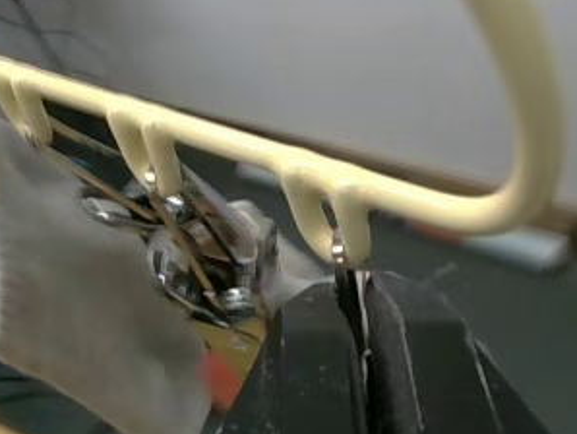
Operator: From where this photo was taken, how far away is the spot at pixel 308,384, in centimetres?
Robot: Depth: 7.2 centimetres.
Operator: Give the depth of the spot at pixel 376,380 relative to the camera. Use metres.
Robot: 0.082 metres from the camera.
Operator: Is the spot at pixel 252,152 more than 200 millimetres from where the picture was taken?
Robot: no
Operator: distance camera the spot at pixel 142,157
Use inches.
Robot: It's about 4.7 inches away.
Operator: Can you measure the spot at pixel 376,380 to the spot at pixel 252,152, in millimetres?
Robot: approx 43 millimetres
